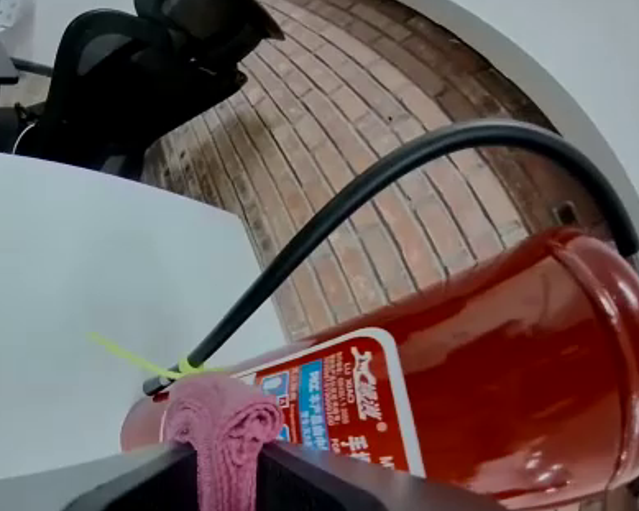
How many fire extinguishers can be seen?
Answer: There is one fire extinguisher in view.
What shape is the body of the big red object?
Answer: It is a cylinder with rounded edges.
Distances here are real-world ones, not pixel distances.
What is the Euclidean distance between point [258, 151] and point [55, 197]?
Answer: Straight line: 55.4 centimetres.
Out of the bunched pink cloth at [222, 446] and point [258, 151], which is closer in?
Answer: The bunched pink cloth at [222, 446], by the look of it.
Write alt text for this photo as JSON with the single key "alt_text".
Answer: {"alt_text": "A gripper holds a rolled pink cloth beside a red fire extinguisher with a black hose, with a white surface and a brick-patterned floor behind."}
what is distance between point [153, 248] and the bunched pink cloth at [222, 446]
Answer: Close to 39.4 centimetres.
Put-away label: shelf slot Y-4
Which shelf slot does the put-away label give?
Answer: Slot Y-4
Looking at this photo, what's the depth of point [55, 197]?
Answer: Close to 24.3 centimetres.
